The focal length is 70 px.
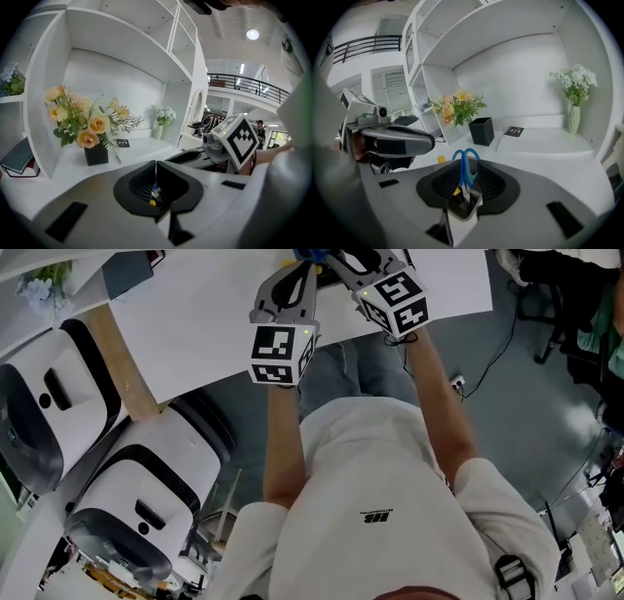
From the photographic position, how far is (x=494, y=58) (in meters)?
0.317

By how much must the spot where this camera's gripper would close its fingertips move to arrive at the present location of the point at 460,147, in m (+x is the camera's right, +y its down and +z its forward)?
(-0.044, 0.076, 0.292)

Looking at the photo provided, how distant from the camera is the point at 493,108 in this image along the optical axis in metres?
0.450

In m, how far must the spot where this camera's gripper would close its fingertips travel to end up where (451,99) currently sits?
0.187

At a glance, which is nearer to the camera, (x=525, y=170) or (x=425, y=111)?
(x=525, y=170)

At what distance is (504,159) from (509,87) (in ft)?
1.184

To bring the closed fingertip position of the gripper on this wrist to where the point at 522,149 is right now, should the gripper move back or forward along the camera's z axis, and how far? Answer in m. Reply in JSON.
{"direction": "forward", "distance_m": 0.126}

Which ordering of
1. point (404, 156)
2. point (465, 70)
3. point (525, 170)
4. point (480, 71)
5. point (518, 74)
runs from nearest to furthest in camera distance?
point (404, 156), point (525, 170), point (518, 74), point (480, 71), point (465, 70)

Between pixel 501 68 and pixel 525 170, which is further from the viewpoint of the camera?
pixel 501 68

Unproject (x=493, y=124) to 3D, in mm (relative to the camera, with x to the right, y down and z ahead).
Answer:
(162, -2, 474)

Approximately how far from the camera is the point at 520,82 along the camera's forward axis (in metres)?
0.305

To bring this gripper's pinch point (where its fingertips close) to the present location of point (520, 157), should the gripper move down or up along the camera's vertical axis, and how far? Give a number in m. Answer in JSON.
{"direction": "down", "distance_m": 0.065}

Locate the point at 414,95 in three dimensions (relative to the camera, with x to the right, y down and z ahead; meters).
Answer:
(-0.451, -0.241, 0.493)

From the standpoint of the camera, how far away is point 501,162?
232 mm

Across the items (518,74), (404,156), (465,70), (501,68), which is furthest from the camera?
(465,70)

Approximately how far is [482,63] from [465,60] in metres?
0.129

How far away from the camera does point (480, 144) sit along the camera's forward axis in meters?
0.363

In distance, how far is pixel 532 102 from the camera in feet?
1.012

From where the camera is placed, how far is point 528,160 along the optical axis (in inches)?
7.66

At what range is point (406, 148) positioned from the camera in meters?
0.075

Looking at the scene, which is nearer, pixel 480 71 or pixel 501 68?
pixel 501 68

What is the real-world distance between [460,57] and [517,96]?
408 mm

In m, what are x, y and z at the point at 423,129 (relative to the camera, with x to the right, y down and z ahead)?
(-0.652, 0.071, 0.927)

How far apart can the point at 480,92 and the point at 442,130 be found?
0.343 metres

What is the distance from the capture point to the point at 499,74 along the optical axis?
348 mm

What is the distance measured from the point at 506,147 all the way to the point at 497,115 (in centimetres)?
23.5

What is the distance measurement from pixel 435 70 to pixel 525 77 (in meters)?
0.511
